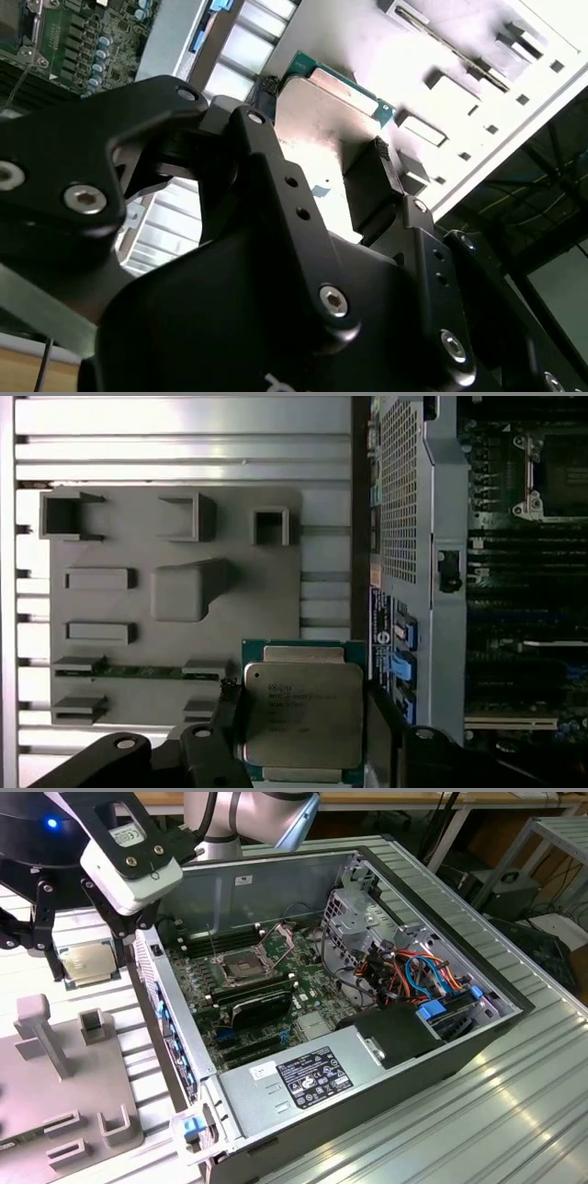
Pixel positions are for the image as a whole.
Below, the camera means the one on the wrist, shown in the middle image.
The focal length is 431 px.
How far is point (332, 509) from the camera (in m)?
0.37
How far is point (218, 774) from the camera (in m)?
0.09
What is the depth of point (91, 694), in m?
0.37
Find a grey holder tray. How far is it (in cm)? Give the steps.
Position in the image: (128, 641)
Edges: (51, 605), (299, 605)
Size in the image = 299 − 51 = 248 px
Real size ≈ 21.7 cm
Depth = focal length × real size / size in the image = 431 × 21.7 / 248 = 37.7 cm
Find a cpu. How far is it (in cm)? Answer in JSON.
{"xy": [301, 717], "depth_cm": 15.1}
